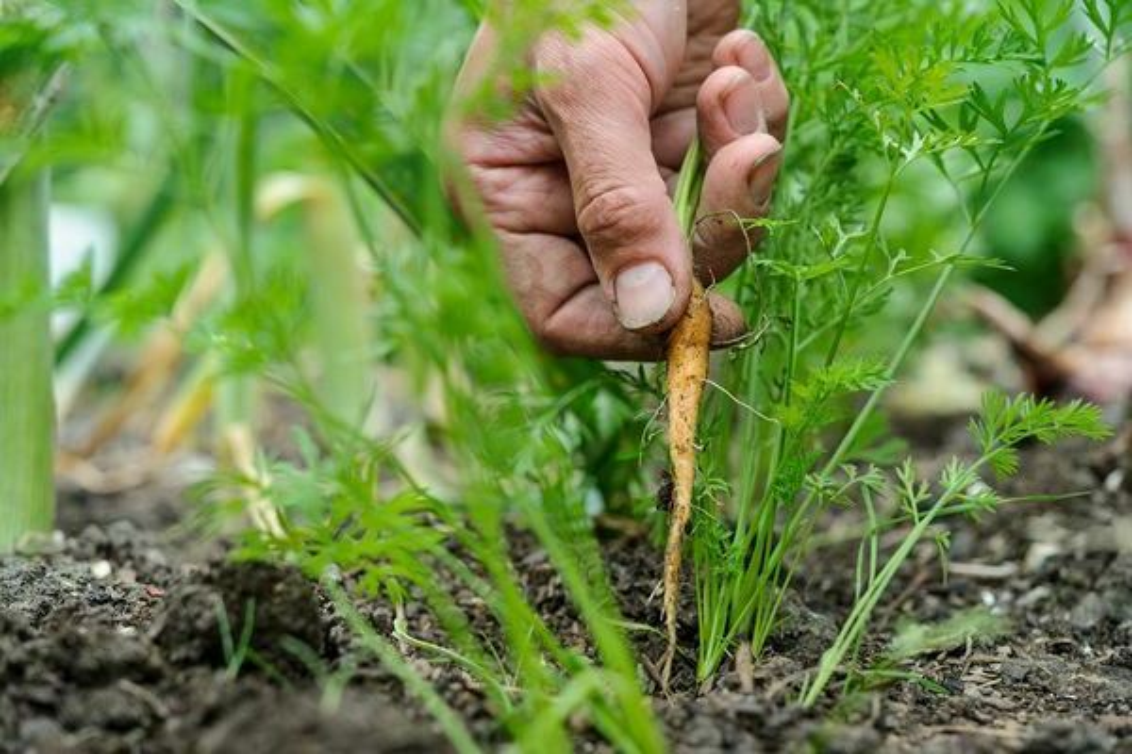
Operator: quick q: the carrot at (683, 411) under 90 cm from the cam? Return a boolean.
Robot: true
Operator: Would you say the surface at (40, 534) lies more than 90 cm from where the camera is? Return a boolean.
Robot: false
Operator: The surface at (278, 626) is how far from the camera? Roughly is fine.
Robot: 49 cm
